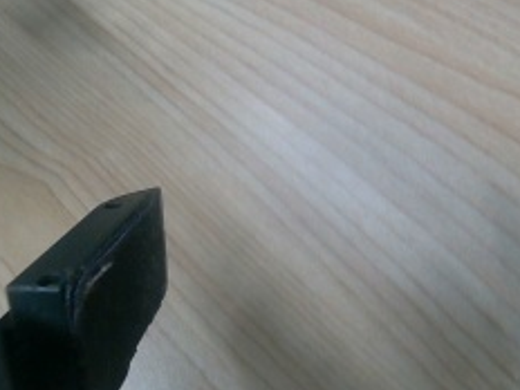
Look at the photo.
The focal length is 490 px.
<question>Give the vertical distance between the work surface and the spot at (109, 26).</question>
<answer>0.0 cm</answer>
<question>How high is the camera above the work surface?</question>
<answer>11.8 cm</answer>
